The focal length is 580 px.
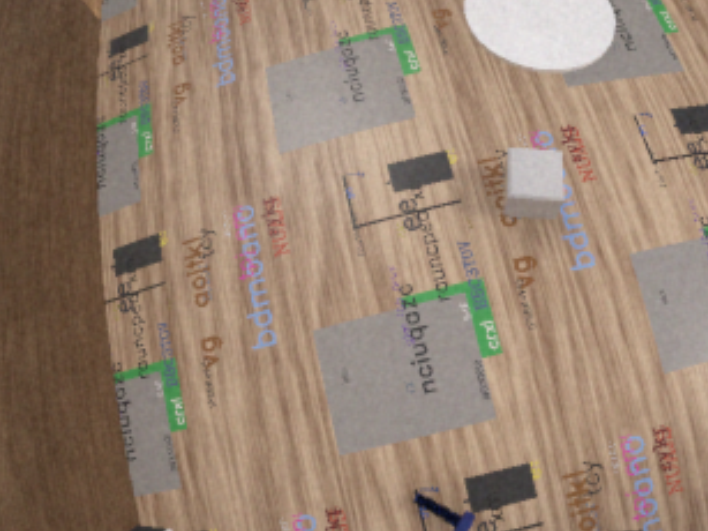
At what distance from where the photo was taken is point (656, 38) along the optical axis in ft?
1.078

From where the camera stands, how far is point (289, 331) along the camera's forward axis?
1.028 ft

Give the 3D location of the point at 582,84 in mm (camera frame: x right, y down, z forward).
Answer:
(137, -116, 326)

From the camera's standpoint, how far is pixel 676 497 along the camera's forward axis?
0.251 m

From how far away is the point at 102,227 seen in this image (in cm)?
35.6

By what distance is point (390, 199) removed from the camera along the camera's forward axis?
0.325 m

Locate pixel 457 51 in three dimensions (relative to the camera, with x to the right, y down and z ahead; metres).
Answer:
(0.063, -0.137, 0.346)

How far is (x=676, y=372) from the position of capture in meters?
0.270

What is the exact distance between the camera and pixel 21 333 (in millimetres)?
576

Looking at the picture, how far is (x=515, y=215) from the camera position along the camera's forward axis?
12.07 inches
